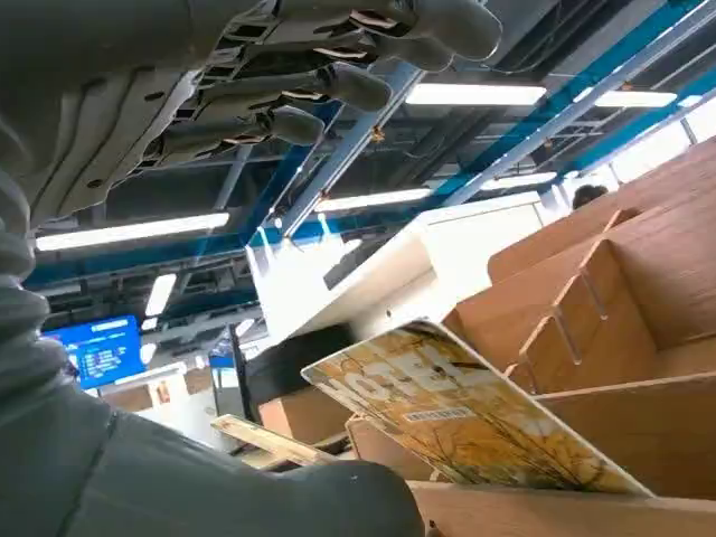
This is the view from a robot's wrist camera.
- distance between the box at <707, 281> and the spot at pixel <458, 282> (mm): 378
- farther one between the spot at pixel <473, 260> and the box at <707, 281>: spot at pixel <473, 260>
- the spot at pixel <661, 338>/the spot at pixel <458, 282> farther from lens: spot at pixel <458, 282>
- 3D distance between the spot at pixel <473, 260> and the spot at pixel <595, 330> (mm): 394
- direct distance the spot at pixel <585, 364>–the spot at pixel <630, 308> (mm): 44
